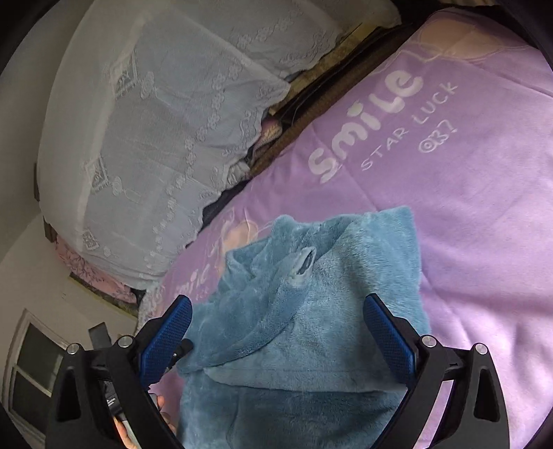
the surface at (x=428, y=343) camera distance:
5.9 centimeters.
measured depth of the surface at (x=133, y=226):
84.0 centimeters.
the surface at (x=315, y=311) observed depth:
16.3 centimeters.
straight-line distance the surface at (x=133, y=226) to the surface at (x=428, y=343):
105.9 centimeters.
